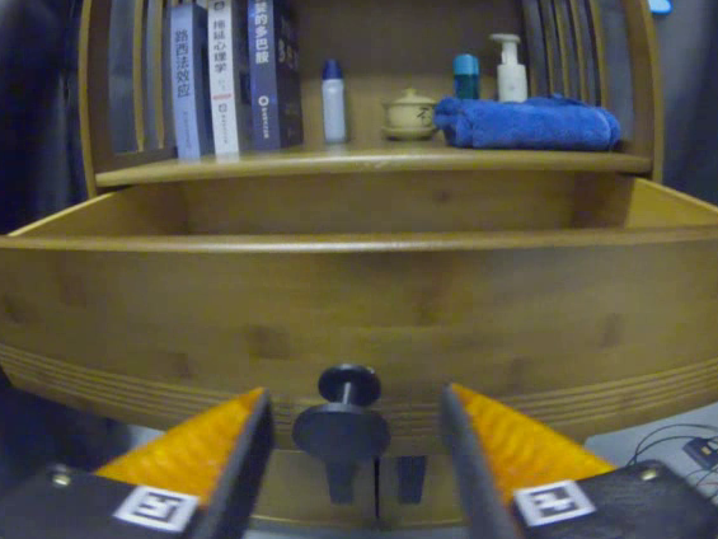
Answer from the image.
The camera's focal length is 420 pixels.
Depth of the point at (292, 305) from the viewer?
[1] 27.5cm [2] 16.1cm
Answer: 2
From this vantage point, how far off is the point at (300, 249)?
[1] 7.3cm [2] 15.1cm
Answer: 2
what is distance of the point at (439, 172) to the camera
[1] 43.1cm [2] 29.3cm [3] 19.9cm [4] 63.4cm
Answer: 1
How far is the point at (342, 329) from the point at (292, 305)?
Answer: 2.2cm
Which is farther away in this picture, the point at (342, 329) or the point at (496, 172)?
[1] the point at (496, 172) [2] the point at (342, 329)
Answer: 1
Find the depth of the point at (89, 455).
[1] 118.9cm [2] 65.5cm
Answer: 2
Camera-to-point at (338, 262) range?
[1] 15.1cm [2] 30.8cm
Answer: 1
how far is the point at (300, 249) from the point at (338, 262) in real life
[1] 3.0cm [2] 1.5cm
Answer: 2
